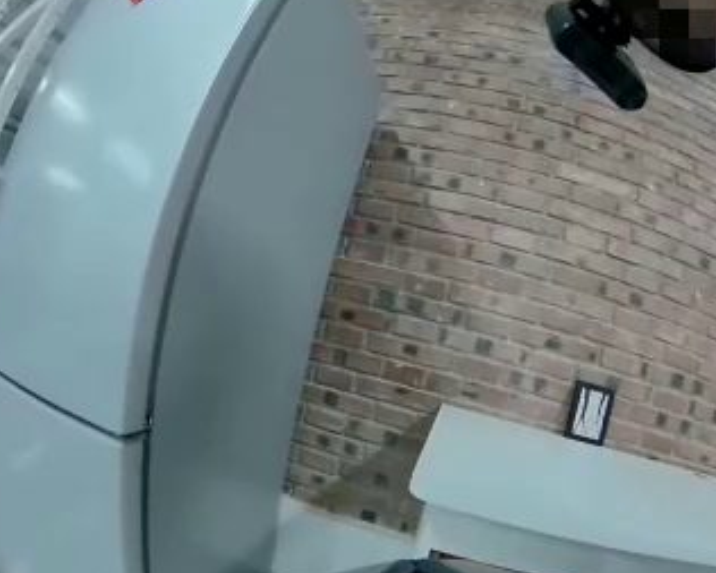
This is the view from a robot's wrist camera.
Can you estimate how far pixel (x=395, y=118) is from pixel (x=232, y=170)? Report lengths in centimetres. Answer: It's about 68.0 centimetres.
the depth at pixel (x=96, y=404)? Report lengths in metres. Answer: I'd estimate 0.336 metres.
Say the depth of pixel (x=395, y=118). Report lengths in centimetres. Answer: Around 100.5 centimetres.
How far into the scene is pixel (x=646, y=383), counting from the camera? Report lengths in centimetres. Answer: I'd estimate 68.0 centimetres.
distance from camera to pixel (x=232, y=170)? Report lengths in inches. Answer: Its depth is about 18.6 inches.
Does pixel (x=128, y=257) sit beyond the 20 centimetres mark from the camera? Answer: Yes.
